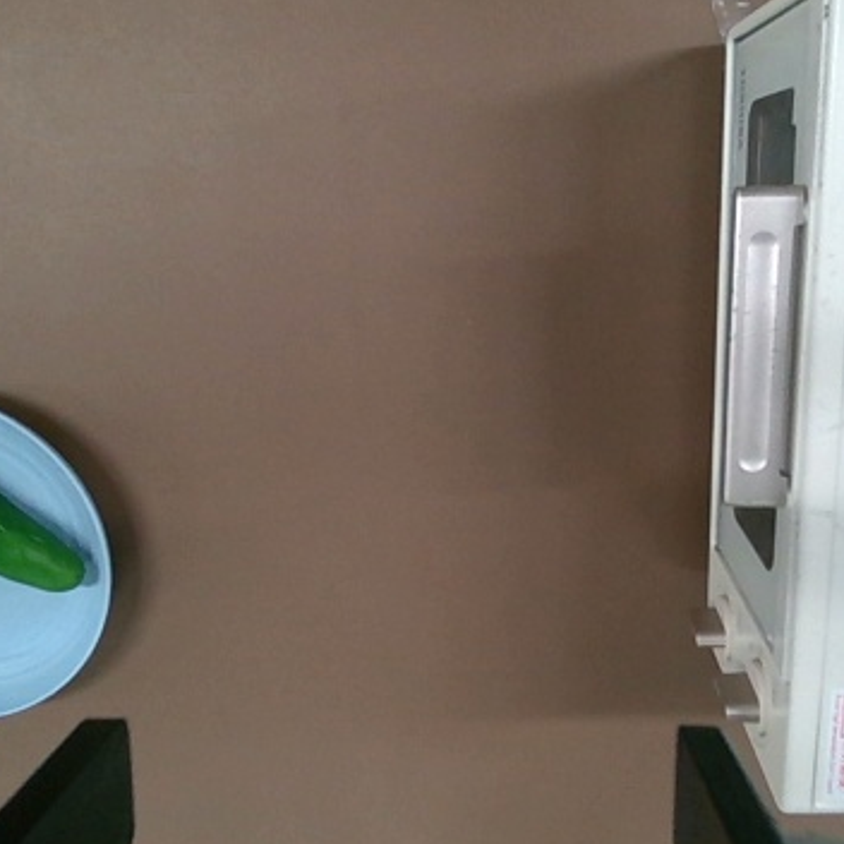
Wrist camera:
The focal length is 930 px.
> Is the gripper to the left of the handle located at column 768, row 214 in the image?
yes
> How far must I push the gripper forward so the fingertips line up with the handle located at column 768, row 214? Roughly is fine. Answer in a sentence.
The approach depth from the fingertips to the handle located at column 768, row 214 is about 23 centimetres.
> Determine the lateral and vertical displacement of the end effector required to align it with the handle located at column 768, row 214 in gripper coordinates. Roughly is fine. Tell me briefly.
Shift 12 centimetres to the right and 10 centimetres up.
